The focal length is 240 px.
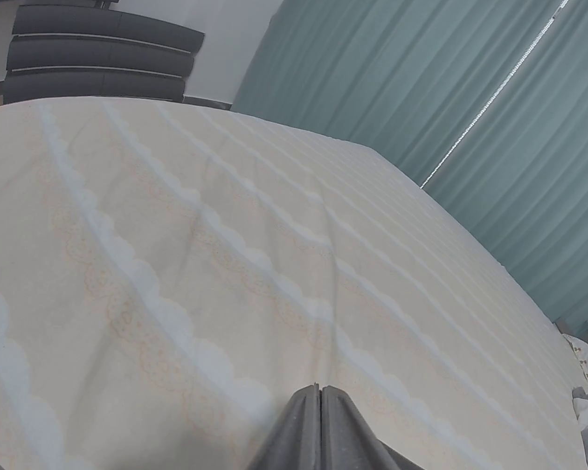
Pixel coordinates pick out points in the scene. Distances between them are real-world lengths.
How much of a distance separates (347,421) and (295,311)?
0.305 ft

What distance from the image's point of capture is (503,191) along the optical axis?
3.561 ft

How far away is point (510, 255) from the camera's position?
1117mm

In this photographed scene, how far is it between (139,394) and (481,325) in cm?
41.1

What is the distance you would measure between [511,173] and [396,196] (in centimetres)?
107.0

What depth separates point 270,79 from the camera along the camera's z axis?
1823mm

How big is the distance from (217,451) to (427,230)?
57.3cm

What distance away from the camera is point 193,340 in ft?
0.362

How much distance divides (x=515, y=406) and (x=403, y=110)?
1.553m

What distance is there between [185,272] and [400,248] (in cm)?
29.0

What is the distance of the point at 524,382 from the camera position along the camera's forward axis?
0.222m

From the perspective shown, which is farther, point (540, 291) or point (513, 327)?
point (540, 291)

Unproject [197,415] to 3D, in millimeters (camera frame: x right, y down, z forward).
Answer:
(-44, 76, 84)

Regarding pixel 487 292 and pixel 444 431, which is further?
pixel 487 292

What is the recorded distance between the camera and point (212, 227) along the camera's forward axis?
0.183m

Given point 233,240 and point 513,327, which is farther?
point 513,327

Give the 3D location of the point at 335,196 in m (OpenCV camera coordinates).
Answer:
(0.061, -0.058, 0.358)

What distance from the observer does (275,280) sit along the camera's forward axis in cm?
16.8

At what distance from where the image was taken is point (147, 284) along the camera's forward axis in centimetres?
12.2

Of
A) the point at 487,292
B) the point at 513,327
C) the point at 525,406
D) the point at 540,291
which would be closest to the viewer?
the point at 525,406

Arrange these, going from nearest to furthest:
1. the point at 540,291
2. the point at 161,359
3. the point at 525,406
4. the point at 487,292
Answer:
the point at 161,359
the point at 525,406
the point at 487,292
the point at 540,291

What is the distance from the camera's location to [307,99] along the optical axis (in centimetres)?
168.1

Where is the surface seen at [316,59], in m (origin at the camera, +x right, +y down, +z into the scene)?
(0.133, -1.268, 1.563)
